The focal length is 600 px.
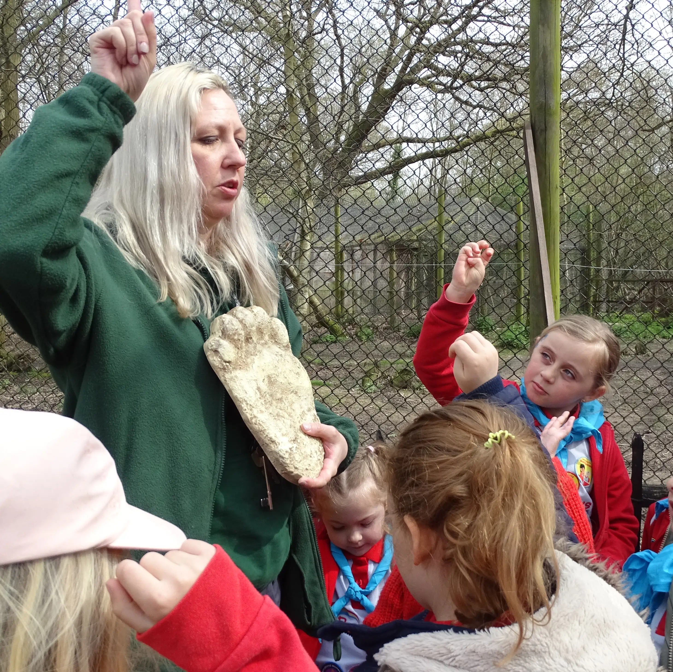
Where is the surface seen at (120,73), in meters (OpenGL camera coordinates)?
(-0.44, 0.54, -1.22)

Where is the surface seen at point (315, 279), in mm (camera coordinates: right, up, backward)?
(-267, 735, -7770)

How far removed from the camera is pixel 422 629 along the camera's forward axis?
3.62 feet

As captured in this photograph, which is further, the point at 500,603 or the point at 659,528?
the point at 659,528

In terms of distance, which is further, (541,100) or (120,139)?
(541,100)

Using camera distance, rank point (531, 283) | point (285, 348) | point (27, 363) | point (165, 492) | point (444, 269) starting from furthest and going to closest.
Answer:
point (444, 269), point (27, 363), point (531, 283), point (285, 348), point (165, 492)

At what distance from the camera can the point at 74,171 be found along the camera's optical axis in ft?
3.54

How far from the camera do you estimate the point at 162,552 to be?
4.09ft

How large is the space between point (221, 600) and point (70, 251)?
0.69m

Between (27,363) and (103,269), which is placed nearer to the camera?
(103,269)

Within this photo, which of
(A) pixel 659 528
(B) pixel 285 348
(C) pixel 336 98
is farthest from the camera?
(C) pixel 336 98

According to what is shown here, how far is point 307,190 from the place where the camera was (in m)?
3.99

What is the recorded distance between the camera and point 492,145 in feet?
11.1

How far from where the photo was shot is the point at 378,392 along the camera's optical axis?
6.35 meters

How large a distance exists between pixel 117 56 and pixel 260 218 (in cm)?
224

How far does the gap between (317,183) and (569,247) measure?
24.6 feet

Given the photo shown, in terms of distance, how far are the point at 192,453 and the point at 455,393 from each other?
1205 millimetres

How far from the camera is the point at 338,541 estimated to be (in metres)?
2.08

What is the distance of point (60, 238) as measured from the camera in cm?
105

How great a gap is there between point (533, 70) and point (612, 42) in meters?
0.89

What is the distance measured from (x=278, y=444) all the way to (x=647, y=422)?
5.50 metres

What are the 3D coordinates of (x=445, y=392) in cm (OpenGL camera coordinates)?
(40, -21, -220)

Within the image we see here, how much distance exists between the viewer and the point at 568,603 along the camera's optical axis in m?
1.04
